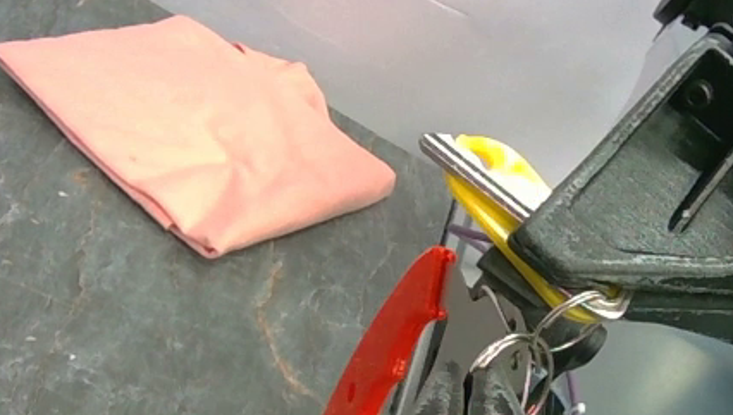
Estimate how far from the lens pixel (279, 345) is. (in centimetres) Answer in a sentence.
It's 52.4 cm away.
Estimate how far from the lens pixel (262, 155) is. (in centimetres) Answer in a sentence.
It's 62.5 cm away.
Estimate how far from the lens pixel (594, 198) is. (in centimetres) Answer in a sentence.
It's 14.7 cm away.
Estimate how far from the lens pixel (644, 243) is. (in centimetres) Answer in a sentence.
It's 14.4 cm away.
